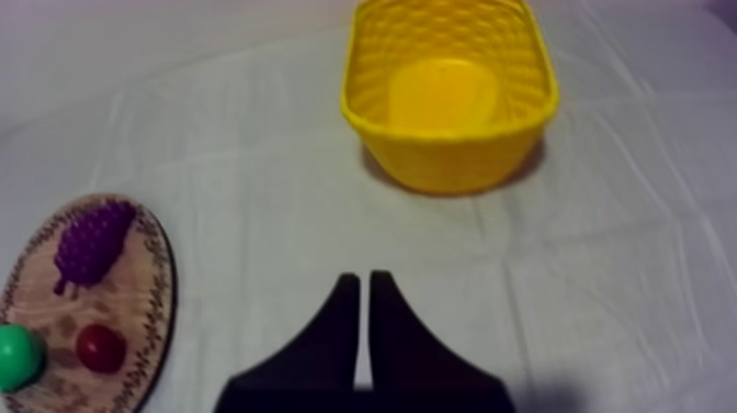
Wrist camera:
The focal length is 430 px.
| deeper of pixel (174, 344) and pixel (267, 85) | Pixel (267, 85) |
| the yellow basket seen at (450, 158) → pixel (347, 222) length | 0.122 metres |
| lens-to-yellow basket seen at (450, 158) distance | 0.327 metres |
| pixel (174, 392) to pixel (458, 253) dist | 0.285 metres |
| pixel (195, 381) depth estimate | 0.327 metres |
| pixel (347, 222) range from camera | 0.397 metres |
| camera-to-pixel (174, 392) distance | 0.322 metres |
